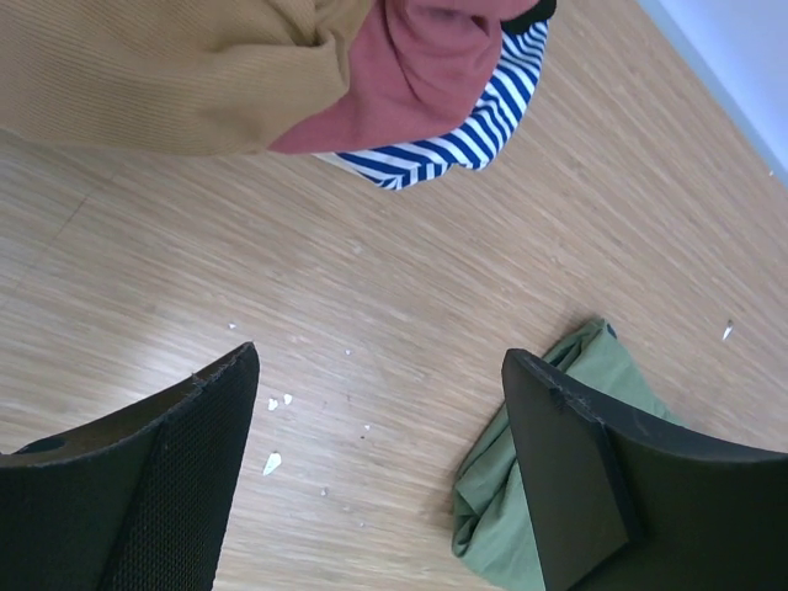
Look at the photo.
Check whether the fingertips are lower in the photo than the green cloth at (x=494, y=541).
No.
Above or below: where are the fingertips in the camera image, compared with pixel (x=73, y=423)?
Above.
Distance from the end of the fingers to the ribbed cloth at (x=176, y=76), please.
~0.105 meters.
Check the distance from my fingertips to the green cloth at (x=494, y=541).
~0.289 meters.
